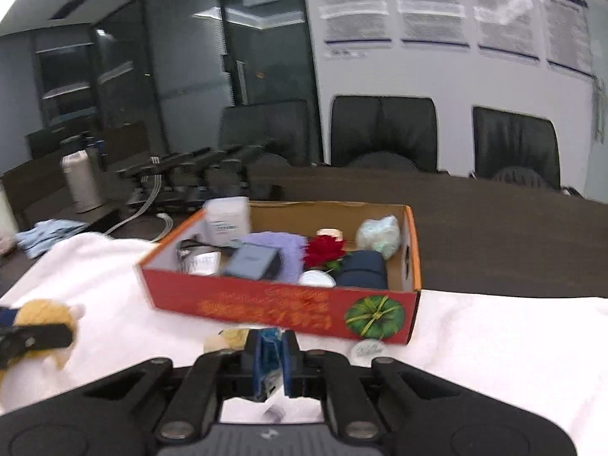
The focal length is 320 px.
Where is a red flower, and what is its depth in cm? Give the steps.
Pixel: (322, 250)
Edge pixels: (305, 253), (342, 246)
Size in pixels = √((342 - 305)² + (253 - 246)²) = 38 px
True size ≈ 4.7 cm
Distance from the camera = focal length · true size / size in pixels = 320 · 4.7 / 38 = 39.6 cm
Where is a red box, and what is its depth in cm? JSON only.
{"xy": [383, 315], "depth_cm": 27.9}
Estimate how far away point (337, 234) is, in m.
0.446
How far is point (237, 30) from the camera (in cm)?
248.6
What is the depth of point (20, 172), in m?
1.361
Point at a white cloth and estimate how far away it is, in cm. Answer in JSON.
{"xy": [493, 353], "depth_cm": 25.4}
